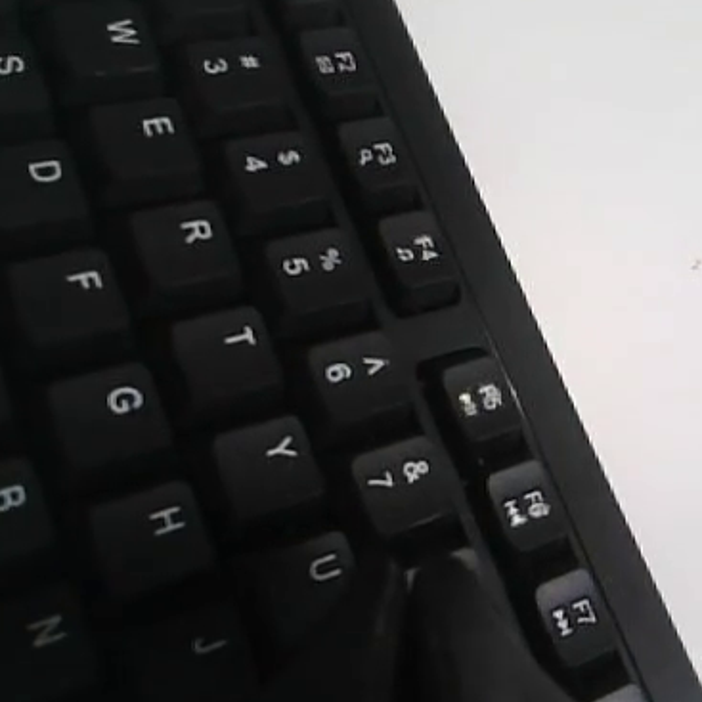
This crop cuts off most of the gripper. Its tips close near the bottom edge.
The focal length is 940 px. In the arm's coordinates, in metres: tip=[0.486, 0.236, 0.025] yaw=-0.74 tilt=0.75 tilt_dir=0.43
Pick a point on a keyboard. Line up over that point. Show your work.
Keyboard: at (71, 278)
Spot straight below the gripper: (361, 681)
Error right in the image ≈ -0.046 m
Error up in the image ≈ 0.055 m
Image right, in the arm's axes = (cos(yaw), sin(yaw)) = (cos(-0.74), sin(-0.74)) = (0.738, -0.674)
Image up, in the arm's axes = (-sin(yaw), cos(yaw)) = (0.674, 0.738)
Move = error right × image right + error up × image up = -0.046 × (0.738, -0.674) + 0.055 × (0.674, 0.738) = (0.003, 0.072) m
Target = tip + move = (0.486, 0.236) + (0.003, 0.072) = (0.489, 0.308) m
Length of the move = √(0.003² + 0.072²) = 0.072 m
Lined up already (within 0.02 m)? 0.072 ≥ 0.02, so no
